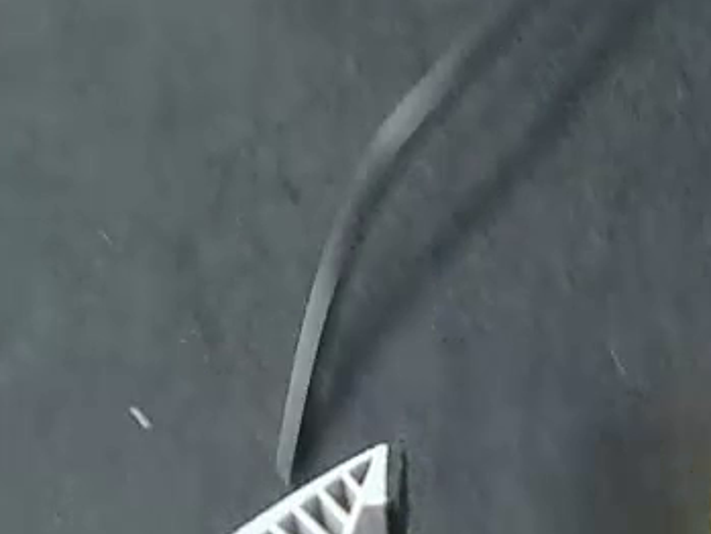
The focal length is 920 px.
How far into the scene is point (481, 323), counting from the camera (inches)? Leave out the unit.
6.7

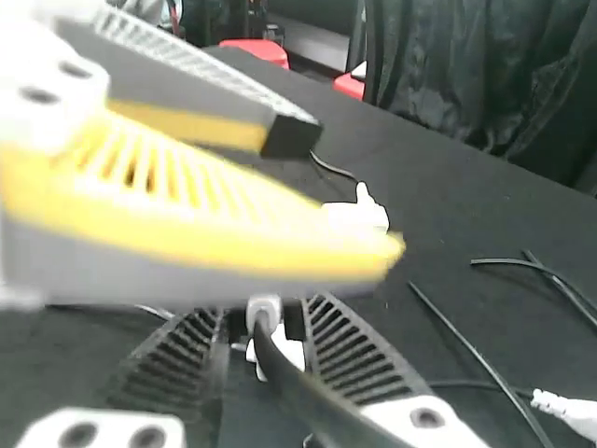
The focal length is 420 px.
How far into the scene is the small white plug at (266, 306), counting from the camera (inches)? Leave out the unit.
4.3

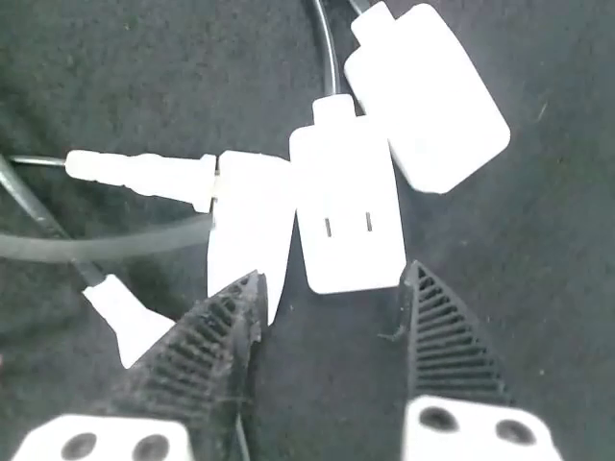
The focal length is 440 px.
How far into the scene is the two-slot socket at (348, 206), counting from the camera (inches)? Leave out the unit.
5.0

